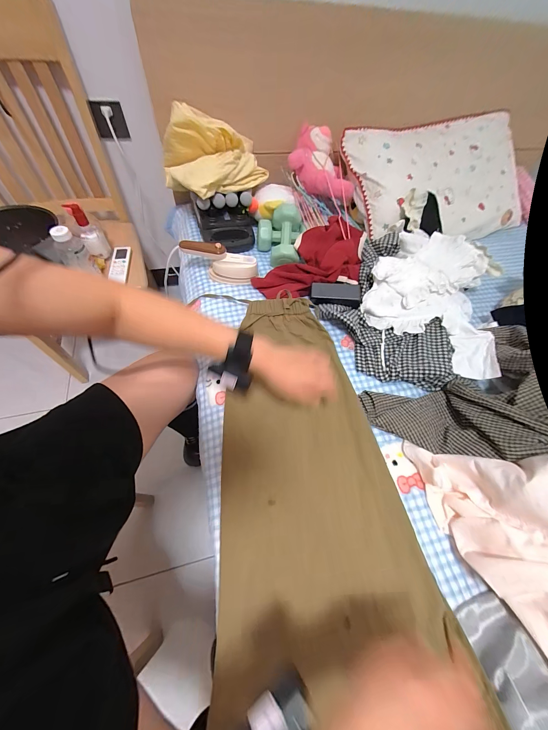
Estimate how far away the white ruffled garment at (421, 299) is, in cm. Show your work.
Opposite edges: (459, 236), (460, 376)
Actual size ≈ 35.1 cm
Size in pixels = √((460 − 459)² + (376 − 236)²) = 140 px
Focal length ≈ 260 px
Depth = focal length × actual size / size in pixels = 260 × 35.1 / 140 = 65.2 cm
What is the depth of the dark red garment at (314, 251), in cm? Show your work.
Opposite edges: (251, 280), (359, 250)
Actual size ≈ 31.3 cm
Size in pixels = √((359 − 251)² + (280 − 250)²) = 112 px
Depth = focal length × actual size / size in pixels = 260 × 31.3 / 112 = 72.7 cm
